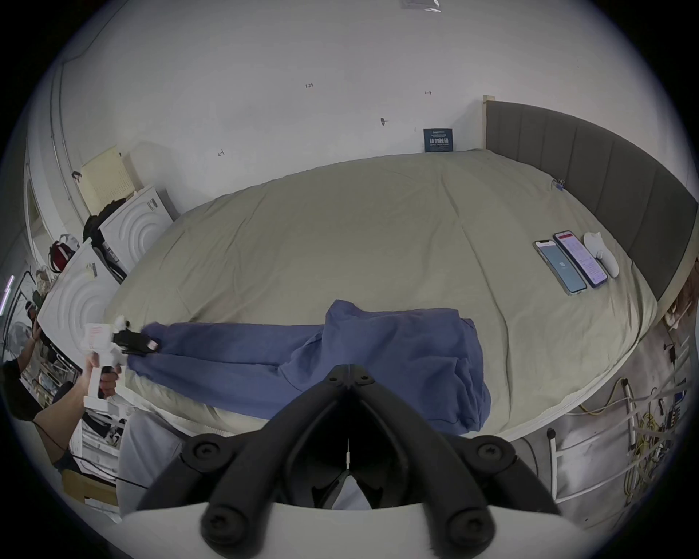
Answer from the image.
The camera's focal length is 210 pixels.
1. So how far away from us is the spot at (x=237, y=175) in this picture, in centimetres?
Maybe 108.3 centimetres.
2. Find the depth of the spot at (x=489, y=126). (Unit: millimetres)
I'd estimate 720 millimetres.
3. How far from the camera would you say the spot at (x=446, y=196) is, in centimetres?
That's 49.0 centimetres.
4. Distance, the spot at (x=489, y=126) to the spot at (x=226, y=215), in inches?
About 53.4 inches apart.
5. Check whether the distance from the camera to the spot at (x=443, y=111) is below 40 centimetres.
No
